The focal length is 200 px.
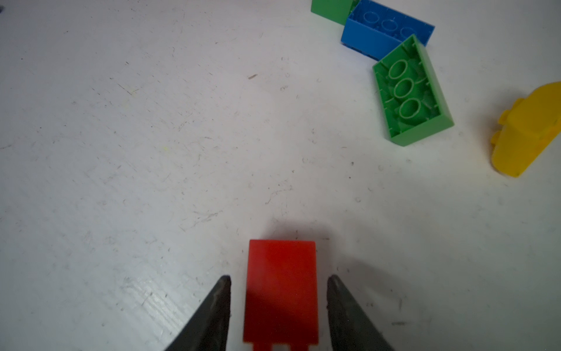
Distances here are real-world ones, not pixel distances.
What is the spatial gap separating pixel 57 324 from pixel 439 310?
214 millimetres

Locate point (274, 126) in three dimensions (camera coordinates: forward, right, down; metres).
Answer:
(0.152, -0.004, -0.034)

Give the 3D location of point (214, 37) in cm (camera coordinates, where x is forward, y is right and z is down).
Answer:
(18.4, -6.1, -11.9)

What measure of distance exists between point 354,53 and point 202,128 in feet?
0.484

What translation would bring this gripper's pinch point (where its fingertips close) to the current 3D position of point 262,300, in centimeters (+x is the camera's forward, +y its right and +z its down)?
(-1.5, -0.7, -0.2)

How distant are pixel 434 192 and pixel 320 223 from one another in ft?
0.270

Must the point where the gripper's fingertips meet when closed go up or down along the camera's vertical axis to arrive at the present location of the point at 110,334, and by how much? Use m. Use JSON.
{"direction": "down", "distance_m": 0.031}

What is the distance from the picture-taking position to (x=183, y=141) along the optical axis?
14.7cm

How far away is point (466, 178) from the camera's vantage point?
139mm

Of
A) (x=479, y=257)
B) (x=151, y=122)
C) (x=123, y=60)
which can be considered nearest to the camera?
(x=479, y=257)

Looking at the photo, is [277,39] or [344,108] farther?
[277,39]

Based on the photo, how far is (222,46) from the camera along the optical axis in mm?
180

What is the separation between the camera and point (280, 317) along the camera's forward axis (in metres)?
0.078

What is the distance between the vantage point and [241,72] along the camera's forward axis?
0.557 ft

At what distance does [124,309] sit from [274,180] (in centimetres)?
11.1

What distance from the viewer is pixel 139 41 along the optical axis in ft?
0.598

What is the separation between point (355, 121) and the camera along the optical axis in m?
0.154

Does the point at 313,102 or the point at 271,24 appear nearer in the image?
the point at 313,102

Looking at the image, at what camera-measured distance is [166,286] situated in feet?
0.377

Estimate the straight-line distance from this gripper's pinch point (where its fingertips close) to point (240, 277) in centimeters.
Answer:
3.3

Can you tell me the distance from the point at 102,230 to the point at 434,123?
0.711 ft

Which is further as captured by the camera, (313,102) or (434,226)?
(313,102)

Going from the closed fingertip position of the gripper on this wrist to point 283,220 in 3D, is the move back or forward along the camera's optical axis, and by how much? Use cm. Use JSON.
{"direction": "forward", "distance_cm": 3.3}

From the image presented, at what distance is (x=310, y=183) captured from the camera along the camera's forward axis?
0.449 ft

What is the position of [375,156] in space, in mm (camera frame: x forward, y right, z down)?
(144, 71, -11)

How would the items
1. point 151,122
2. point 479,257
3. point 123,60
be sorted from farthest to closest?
point 123,60 > point 151,122 > point 479,257

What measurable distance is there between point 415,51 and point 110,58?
0.820ft
